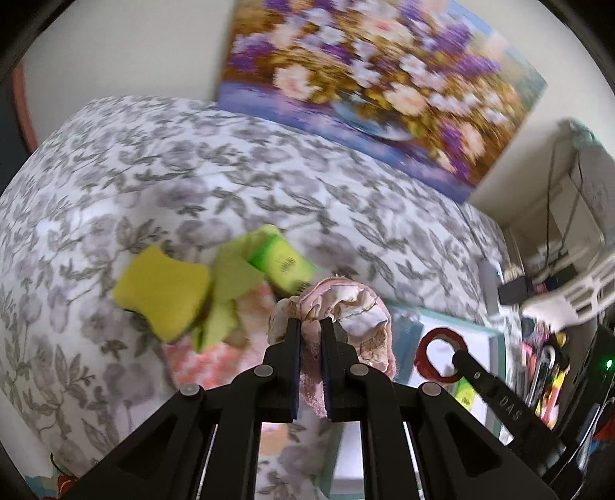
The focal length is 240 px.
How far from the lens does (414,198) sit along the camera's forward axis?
40.7cm

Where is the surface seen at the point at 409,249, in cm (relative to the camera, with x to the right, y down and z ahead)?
(16.1, -2.4, 34.3)

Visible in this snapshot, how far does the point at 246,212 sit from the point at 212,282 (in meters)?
0.124

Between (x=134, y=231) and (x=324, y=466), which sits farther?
(x=134, y=231)

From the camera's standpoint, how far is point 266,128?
39.3 cm

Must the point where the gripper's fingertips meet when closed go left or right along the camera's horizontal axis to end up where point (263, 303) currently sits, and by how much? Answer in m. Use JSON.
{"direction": "left", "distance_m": 0.037}

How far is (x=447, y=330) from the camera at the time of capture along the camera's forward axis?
18.6 cm

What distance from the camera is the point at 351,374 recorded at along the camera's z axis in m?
0.072

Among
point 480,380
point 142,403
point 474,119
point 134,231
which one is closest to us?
point 480,380

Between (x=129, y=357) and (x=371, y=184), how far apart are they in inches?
16.87

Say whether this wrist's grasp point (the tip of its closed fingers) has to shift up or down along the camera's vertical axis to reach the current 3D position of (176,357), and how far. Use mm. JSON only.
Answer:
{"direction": "down", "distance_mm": 48}

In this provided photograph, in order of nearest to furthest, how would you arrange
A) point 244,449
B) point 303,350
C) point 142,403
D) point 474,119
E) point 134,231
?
point 244,449
point 303,350
point 142,403
point 134,231
point 474,119

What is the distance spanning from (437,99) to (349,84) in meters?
0.166

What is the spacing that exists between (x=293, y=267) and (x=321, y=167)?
209 mm

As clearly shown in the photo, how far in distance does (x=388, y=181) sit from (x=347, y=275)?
229 millimetres

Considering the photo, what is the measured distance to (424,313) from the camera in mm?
268

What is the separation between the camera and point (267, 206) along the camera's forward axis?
30.8 centimetres

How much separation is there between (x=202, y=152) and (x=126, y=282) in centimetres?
24.6

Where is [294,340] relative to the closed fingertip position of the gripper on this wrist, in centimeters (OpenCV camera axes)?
(-0.5, -0.3, -3.6)

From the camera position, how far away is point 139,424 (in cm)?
15.2

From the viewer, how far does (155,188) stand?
0.878 feet

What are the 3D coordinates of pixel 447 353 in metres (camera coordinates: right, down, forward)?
(0.201, 0.126, 0.275)

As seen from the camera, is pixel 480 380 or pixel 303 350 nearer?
pixel 303 350

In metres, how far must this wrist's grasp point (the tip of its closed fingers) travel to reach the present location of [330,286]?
0.031

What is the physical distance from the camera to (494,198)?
1.530ft

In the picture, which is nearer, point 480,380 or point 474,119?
point 480,380

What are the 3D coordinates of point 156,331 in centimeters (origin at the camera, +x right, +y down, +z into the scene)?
(-12.7, 5.7, 16.5)
